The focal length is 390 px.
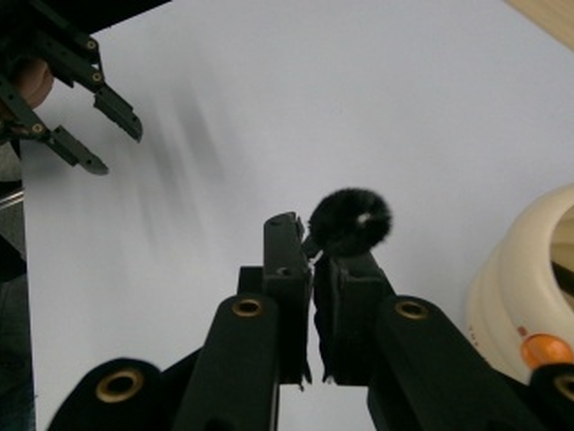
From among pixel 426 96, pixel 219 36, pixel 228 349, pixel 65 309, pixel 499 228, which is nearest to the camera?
pixel 228 349

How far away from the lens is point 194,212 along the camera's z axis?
327 mm

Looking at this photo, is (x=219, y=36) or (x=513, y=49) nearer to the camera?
(x=513, y=49)

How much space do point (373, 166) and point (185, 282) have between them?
17.6 centimetres

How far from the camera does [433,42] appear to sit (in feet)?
1.233

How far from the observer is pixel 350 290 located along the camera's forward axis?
7.6 centimetres

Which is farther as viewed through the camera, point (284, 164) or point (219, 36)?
point (219, 36)

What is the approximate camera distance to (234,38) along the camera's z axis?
16.91 inches

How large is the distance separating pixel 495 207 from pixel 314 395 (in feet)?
0.595

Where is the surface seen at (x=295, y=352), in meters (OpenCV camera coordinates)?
(0.002, 0.028, 0.081)

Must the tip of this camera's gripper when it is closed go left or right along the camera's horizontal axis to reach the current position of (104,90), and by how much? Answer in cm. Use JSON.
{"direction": "left", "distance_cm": 12.8}

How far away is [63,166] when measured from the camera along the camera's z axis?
0.381 meters

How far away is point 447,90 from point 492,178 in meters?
0.095

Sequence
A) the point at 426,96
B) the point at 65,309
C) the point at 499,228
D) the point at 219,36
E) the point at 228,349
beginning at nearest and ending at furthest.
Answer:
the point at 228,349 < the point at 499,228 < the point at 65,309 < the point at 426,96 < the point at 219,36

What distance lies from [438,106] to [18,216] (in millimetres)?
1455

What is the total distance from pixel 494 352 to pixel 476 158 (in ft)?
0.506

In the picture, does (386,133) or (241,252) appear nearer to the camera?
(241,252)

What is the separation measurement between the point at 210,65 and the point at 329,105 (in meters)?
0.145

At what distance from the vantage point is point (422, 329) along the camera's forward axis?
0.068 m

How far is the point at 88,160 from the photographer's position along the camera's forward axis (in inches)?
9.91

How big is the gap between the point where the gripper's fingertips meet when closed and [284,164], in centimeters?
22.9

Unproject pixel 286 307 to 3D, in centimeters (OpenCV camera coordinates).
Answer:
(0.0, 1.9, 8.0)

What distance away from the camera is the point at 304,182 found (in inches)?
12.73

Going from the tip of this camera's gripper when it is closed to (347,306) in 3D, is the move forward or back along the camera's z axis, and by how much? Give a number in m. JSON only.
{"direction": "back", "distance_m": 0.036}

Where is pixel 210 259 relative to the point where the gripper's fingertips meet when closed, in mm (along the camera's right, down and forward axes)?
(-63, 28, 190)

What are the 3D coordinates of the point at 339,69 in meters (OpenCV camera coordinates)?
(0.051, -0.142, 0.380)

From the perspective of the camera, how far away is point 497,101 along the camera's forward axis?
0.329m
